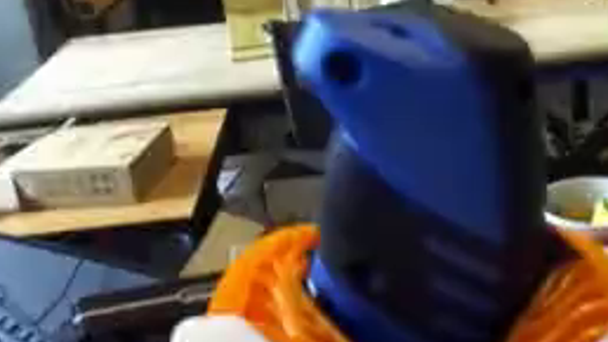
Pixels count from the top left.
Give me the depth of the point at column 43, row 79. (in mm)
About 2479 millimetres
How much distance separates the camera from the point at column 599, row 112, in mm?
About 3096 millimetres
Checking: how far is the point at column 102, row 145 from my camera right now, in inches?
About 66.3 inches
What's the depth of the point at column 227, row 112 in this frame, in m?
About 2.029 metres
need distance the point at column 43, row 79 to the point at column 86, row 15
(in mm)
About 1225 millimetres
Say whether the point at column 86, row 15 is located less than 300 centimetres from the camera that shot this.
No
